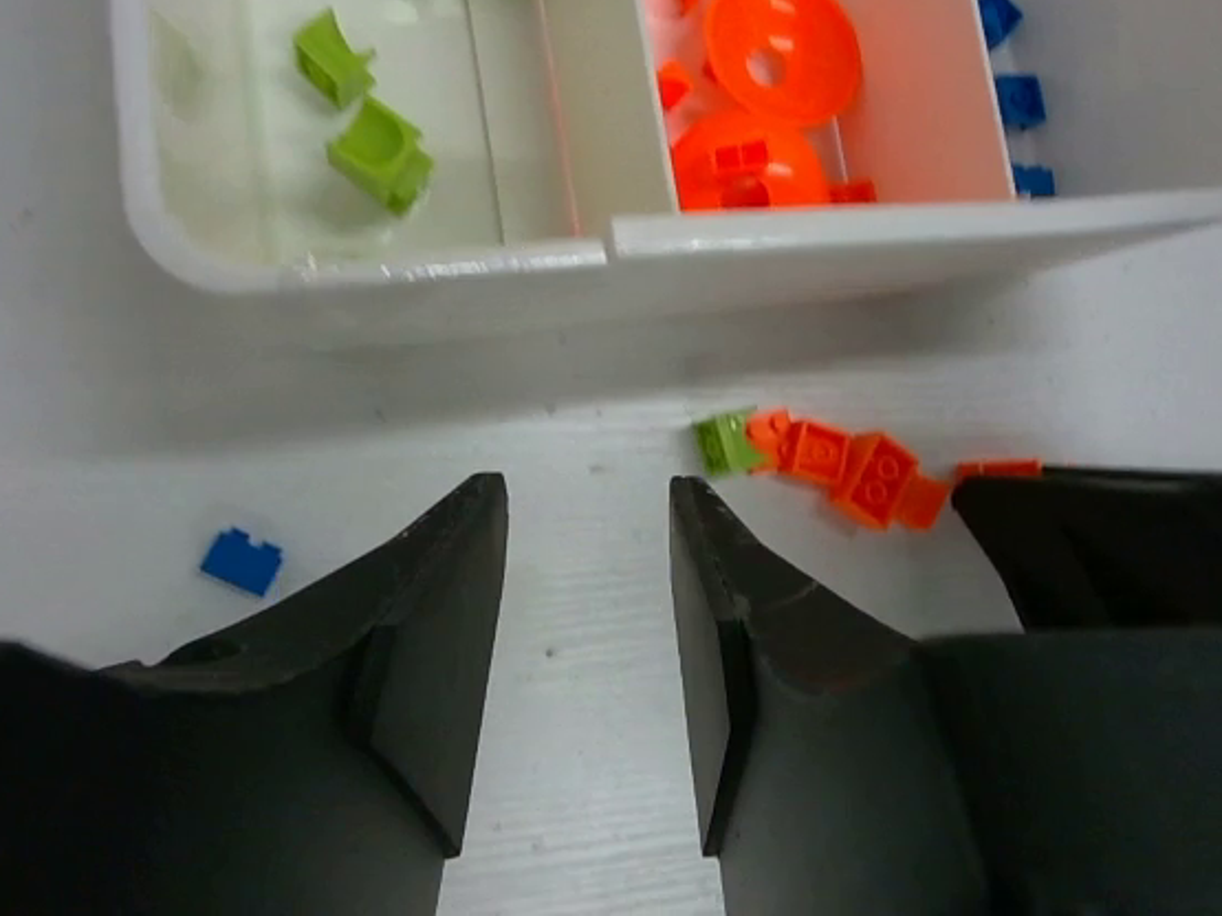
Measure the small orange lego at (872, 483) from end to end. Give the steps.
Physical span ≈ 2.5 cm
Endpoints: (857, 520), (891, 441)
Apparent span = √((891 − 857)² + (520 − 441)²) = 86 px
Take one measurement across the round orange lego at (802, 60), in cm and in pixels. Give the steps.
Physical span ≈ 4.7 cm
Endpoints: (715, 0), (855, 96)
Apparent span = √((855 − 715)² + (96 − 0)²) = 170 px
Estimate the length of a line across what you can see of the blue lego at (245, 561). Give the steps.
Physical span ≈ 1.5 cm
Endpoints: (212, 546), (274, 575)
Apparent span = √((274 − 212)² + (575 − 546)²) = 68 px
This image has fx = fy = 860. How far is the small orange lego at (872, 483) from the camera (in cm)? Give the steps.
Depth = focal length × physical span / apparent span = 860 × 2.5 / 86 = 25.0 cm
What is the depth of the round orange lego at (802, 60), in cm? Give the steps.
Depth = focal length × physical span / apparent span = 860 × 4.7 / 170 = 23.8 cm
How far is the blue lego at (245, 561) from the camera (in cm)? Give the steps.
Depth = focal length × physical span / apparent span = 860 × 1.5 / 68 = 19.0 cm
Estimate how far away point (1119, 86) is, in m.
0.259
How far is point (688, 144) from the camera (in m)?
0.223
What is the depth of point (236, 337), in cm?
20.8
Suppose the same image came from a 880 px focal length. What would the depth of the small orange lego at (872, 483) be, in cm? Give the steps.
Depth = focal length × physical span / apparent span = 880 × 2.5 / 86 = 25.6 cm
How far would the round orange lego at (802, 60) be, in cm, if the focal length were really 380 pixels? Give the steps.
Depth = focal length × physical span / apparent span = 380 × 4.7 / 170 = 10.5 cm
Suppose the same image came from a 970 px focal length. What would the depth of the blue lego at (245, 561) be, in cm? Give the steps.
Depth = focal length × physical span / apparent span = 970 × 1.5 / 68 = 21.4 cm
